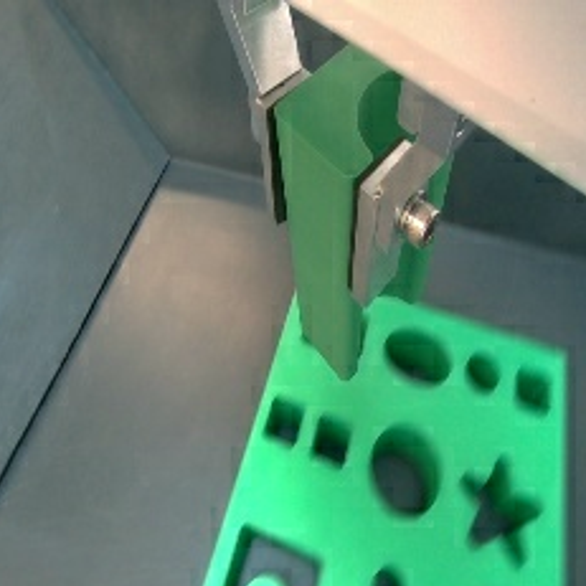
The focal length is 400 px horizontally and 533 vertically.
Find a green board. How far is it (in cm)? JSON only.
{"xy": [409, 498], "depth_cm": 33.1}
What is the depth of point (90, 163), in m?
0.44
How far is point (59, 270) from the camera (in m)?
0.40
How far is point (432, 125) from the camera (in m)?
0.10
